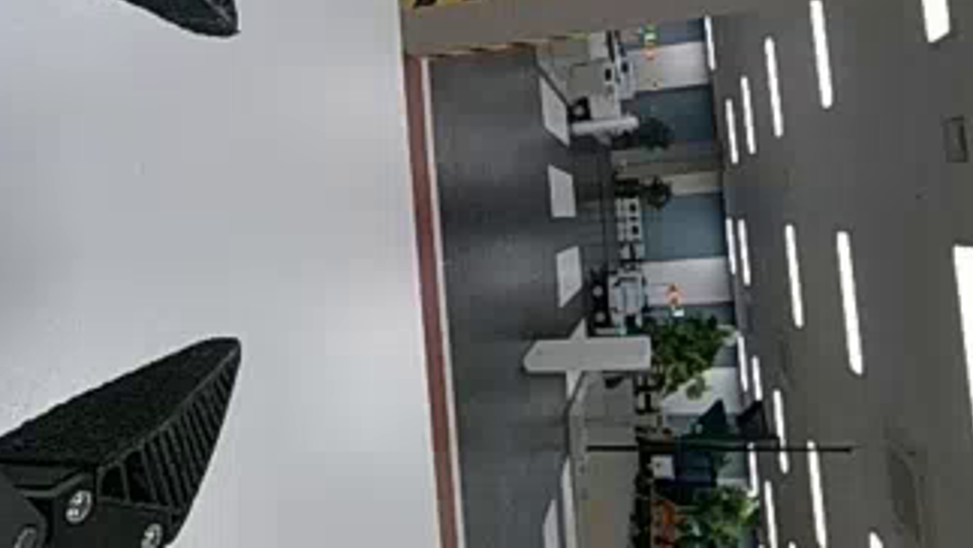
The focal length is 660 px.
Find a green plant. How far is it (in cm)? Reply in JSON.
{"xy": [688, 341], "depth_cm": 822.6}
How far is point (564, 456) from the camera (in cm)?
600.4
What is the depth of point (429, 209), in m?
3.204
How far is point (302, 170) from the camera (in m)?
0.457
